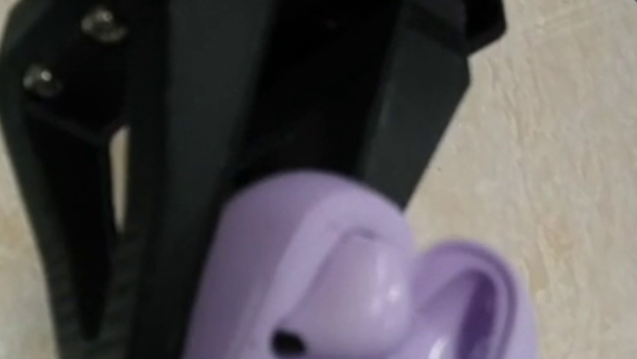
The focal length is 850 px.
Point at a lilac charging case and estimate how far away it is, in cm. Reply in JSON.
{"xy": [342, 341], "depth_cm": 9.9}
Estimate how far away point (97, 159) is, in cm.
14.4
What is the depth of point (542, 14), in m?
0.710
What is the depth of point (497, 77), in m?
0.632
